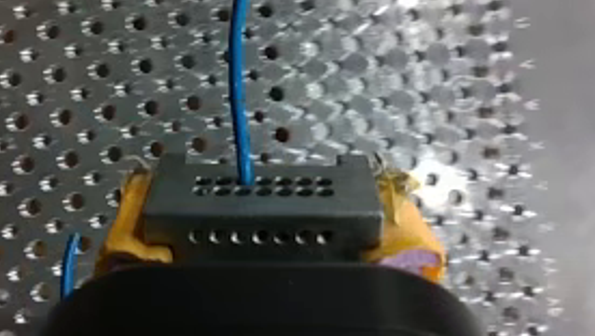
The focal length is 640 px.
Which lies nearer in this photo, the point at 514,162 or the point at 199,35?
the point at 199,35

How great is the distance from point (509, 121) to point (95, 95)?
199 millimetres

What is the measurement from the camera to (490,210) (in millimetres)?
323

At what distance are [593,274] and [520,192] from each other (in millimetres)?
55

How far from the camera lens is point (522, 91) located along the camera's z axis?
323mm

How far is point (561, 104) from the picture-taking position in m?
0.325

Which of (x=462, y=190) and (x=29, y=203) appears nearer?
(x=29, y=203)

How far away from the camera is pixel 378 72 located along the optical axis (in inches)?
12.32

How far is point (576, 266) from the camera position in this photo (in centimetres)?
32.9

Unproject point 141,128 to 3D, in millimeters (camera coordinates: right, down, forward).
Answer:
(-73, -19, 299)

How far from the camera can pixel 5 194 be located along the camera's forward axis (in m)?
0.293

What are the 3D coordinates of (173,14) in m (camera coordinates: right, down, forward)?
(-0.058, -0.073, 0.300)

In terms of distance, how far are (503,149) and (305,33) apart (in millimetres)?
112

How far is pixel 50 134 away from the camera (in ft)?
0.964

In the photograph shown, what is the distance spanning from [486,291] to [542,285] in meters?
0.028

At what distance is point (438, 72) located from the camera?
317 mm

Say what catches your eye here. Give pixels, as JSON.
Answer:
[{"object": "dark grey connector", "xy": [259, 201]}, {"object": "blue cable", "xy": [238, 54]}]
